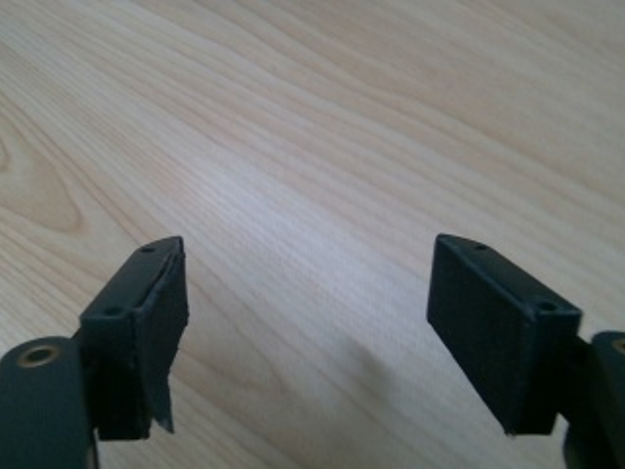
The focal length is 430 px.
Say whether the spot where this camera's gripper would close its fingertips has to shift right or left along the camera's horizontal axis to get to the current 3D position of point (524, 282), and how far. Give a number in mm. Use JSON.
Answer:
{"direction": "right", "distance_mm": 38}

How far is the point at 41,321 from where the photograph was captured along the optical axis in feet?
0.365

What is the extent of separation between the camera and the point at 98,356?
62 mm

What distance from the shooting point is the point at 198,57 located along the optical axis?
17.6 cm

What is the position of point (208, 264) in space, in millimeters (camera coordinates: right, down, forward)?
(-32, 9, 129)

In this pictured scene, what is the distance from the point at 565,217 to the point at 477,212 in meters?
0.034

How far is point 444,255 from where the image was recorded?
94mm

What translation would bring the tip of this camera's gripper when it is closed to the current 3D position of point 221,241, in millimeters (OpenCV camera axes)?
(-28, -4, 21)

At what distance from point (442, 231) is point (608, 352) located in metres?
0.086

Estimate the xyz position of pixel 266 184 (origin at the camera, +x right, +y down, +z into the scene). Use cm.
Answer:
(-1.6, -1.7, 14.8)

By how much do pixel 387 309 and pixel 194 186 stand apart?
0.246ft

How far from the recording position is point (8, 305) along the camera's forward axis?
11.2 centimetres

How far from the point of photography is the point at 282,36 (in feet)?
0.629

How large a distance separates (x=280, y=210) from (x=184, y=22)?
109mm

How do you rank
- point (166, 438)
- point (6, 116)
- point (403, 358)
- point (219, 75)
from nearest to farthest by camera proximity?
point (166, 438) → point (403, 358) → point (6, 116) → point (219, 75)

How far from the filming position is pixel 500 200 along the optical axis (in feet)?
0.531

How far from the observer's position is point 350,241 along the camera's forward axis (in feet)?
0.466

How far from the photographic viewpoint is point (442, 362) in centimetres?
12.6

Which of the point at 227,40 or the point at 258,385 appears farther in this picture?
the point at 227,40

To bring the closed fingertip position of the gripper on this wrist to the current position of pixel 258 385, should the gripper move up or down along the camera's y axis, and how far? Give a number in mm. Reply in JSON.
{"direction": "down", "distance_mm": 34}

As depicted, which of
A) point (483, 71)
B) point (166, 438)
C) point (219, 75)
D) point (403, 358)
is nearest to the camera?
point (166, 438)

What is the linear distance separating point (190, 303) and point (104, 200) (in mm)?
47

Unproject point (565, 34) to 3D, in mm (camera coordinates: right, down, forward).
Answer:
(127, -102, 226)

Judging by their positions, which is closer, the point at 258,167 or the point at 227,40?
the point at 258,167

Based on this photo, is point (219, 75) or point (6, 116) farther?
point (219, 75)

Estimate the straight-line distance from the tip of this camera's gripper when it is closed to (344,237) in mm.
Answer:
32

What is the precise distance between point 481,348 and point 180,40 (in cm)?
17.0
